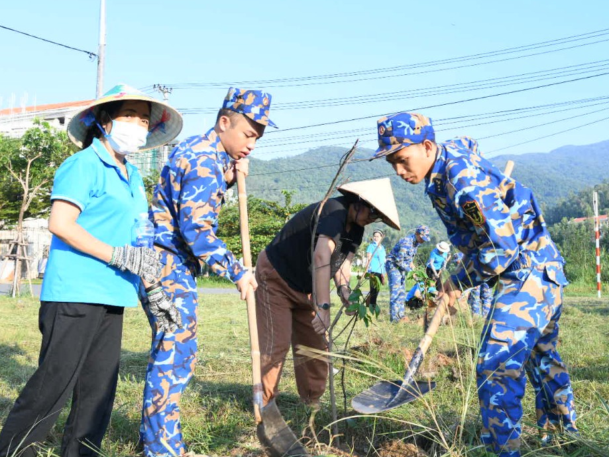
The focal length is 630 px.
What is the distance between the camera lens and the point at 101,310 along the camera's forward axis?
2831mm

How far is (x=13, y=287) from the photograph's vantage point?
15.2 meters

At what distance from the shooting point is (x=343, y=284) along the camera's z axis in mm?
4350

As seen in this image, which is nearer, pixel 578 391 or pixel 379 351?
pixel 578 391

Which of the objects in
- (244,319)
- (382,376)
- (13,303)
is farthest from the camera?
(13,303)

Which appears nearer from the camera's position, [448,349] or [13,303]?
[448,349]

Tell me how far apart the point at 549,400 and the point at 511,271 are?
0.82 metres

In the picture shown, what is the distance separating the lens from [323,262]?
3.67 m

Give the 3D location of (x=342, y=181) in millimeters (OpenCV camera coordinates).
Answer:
(210, -262, 3484)

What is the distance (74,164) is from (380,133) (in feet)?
4.52

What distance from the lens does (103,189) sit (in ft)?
9.30

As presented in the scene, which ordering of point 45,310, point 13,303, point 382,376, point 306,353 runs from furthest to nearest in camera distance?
point 13,303, point 306,353, point 382,376, point 45,310

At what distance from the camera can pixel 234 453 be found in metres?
3.36

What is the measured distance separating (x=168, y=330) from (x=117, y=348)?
25 centimetres

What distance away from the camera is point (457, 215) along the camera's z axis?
2868mm

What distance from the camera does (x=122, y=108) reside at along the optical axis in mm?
3039

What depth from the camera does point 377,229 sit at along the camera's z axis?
1051cm

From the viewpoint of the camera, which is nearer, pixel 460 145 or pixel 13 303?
pixel 460 145

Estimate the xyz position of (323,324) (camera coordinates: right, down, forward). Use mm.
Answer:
(108, 540, 3525)

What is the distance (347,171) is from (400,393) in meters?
1.58

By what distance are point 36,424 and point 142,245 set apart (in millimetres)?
918

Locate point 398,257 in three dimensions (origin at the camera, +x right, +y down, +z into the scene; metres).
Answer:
(1.63, 0.49, 10.84)

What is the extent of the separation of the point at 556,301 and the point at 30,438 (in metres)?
2.39
